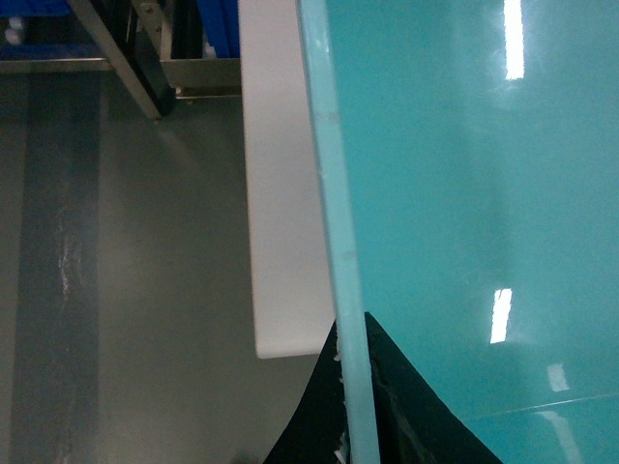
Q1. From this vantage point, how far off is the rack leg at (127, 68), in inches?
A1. Maybe 31.5 in.

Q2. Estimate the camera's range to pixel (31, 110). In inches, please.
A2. Approximately 39.3 in.

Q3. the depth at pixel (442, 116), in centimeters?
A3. I'd estimate 16.2 cm.

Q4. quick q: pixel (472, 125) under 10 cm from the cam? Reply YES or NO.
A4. NO

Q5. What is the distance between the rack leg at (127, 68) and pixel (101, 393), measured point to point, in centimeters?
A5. My estimate is 71.3 cm.

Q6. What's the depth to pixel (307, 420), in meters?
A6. Somewhere near 0.064 m.

